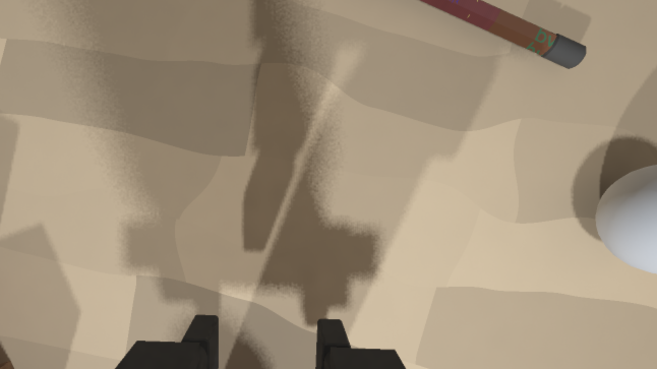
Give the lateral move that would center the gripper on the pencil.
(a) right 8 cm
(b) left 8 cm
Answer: (a) right 8 cm
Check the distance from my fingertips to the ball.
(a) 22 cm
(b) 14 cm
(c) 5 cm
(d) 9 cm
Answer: (b) 14 cm
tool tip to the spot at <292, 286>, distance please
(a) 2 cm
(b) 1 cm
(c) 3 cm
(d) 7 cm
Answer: (c) 3 cm
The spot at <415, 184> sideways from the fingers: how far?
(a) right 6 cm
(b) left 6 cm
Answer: (a) right 6 cm
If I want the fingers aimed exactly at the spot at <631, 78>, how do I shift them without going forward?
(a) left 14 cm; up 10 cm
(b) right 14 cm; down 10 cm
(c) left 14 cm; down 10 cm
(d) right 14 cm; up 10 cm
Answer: (d) right 14 cm; up 10 cm
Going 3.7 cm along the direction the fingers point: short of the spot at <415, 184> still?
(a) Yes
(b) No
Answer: (b) No
